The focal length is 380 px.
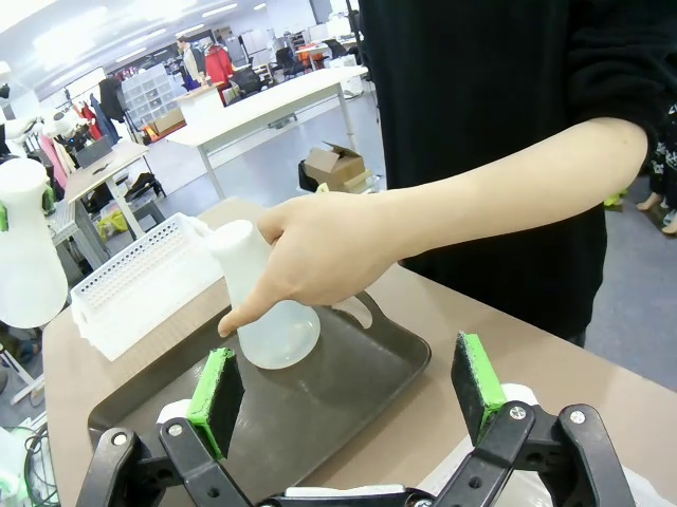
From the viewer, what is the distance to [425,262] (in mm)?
555

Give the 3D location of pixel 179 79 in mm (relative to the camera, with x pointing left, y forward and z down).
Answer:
(2458, 5089, -2804)

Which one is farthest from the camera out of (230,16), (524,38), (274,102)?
(230,16)

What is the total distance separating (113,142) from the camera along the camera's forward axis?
327.2cm

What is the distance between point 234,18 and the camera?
4.922 metres

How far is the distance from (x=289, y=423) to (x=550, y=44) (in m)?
0.464

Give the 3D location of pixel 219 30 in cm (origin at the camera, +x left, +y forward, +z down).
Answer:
(182.7, 491.4, -354.2)

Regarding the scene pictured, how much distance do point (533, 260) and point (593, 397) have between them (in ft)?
0.609

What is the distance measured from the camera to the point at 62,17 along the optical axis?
3.453m

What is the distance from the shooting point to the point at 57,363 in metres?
0.581

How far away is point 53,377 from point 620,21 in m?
0.956

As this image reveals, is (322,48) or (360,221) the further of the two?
(322,48)

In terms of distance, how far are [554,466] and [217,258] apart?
344mm

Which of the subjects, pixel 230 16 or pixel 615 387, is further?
pixel 230 16

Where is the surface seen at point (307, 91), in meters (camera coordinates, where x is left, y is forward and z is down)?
(0.174, 1.945, -0.929)

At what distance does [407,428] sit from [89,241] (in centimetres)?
241.3

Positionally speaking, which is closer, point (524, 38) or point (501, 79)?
point (524, 38)

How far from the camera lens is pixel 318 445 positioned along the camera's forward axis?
354 mm

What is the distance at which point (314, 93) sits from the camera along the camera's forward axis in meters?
1.934

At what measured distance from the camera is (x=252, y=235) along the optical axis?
370 millimetres

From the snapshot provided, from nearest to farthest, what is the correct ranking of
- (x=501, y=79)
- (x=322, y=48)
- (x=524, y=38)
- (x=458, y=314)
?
(x=524, y=38), (x=501, y=79), (x=458, y=314), (x=322, y=48)

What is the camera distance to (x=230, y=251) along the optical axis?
36.0 centimetres

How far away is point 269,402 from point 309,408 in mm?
51
